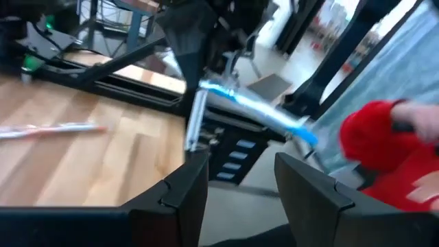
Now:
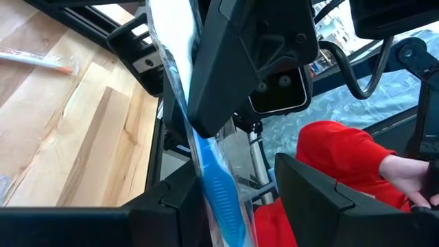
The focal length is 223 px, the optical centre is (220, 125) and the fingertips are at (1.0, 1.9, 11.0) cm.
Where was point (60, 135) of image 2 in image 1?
[103, 181]
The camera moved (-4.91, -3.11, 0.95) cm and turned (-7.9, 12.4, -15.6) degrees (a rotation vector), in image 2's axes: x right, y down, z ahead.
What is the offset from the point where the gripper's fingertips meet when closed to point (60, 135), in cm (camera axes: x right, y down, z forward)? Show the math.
Match in image 1: (103, 181)
Lens distortion: small
Without the rotation = (103, 181) rotated by (7.9, -12.4, 15.6) degrees = (27, 111)
Parallax in x = 27 - 60 = -33 px
Pixels from centre = 27 - 220 = -193 px
Depth = (focal length · move right - pixels from centre · move ahead) / parallax = (223 · (-4.91) - (-193) · 0.95) / (-33) = (-1094.93 - (-183.35)) / (-33) = -911.58 / (-33) = 27.6 cm
Right of the camera ≈ -20.1 cm
Down from the camera ≈ 1.3 cm
Offset = (right, down, depth) - fingertips = (-20.1, 1.3, 27.6) - (1.0, 1.9, 11.0) = (-21.1, -0.6, 16.6) cm
Between the fingers? no
